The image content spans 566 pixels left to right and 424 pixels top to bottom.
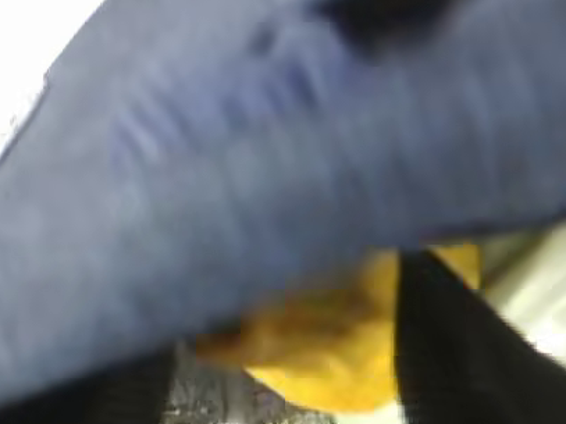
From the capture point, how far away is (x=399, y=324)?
0.12m

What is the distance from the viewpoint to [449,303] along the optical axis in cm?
9.7

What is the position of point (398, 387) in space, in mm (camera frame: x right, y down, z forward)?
(20, 30, 121)

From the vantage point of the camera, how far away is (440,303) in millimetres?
98

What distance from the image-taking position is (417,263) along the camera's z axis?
4.38 inches

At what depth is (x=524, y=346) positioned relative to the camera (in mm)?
88

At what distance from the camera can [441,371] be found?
0.10 meters

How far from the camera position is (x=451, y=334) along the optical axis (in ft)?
0.30

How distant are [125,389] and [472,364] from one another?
0.145ft

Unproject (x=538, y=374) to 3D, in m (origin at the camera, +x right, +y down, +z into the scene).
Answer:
(0.030, 0.019, 0.082)

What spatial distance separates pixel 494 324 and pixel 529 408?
1.9 centimetres

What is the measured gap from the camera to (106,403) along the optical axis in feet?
0.27

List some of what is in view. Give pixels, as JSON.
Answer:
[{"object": "blue bag", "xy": [299, 110]}, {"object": "pear", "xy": [320, 330]}]
